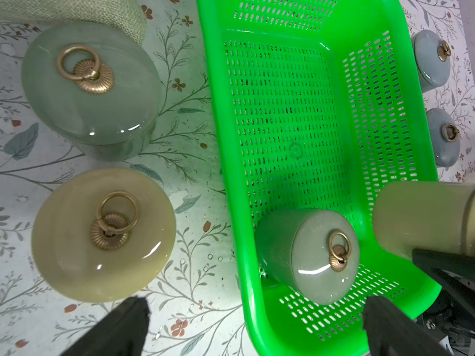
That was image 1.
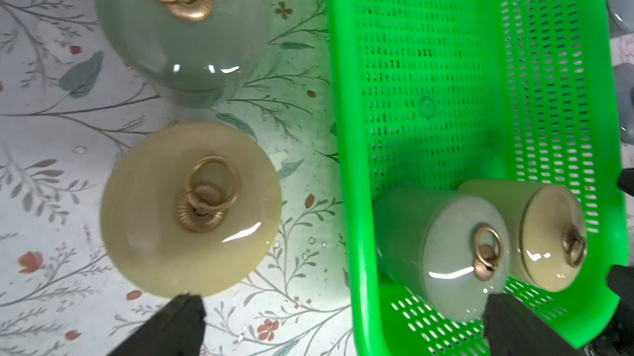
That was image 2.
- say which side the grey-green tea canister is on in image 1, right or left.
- Left
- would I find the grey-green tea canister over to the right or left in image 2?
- Right
